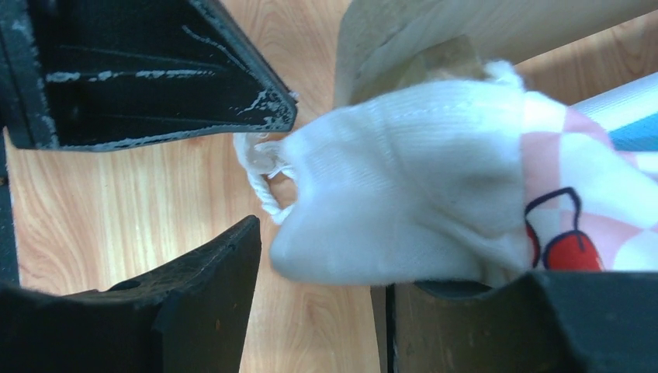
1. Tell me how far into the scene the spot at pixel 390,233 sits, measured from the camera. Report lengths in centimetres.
Its depth is about 8.4 centimetres.
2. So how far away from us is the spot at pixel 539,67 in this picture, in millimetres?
The spot at pixel 539,67 sits about 198 millimetres away.
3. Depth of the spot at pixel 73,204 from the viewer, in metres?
The depth is 0.198 metres.
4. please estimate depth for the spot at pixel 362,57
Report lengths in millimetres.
Somewhere near 74 millimetres.
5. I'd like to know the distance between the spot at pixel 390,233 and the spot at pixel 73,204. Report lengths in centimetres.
Just about 20.4 centimetres.
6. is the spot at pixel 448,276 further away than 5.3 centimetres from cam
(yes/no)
Yes
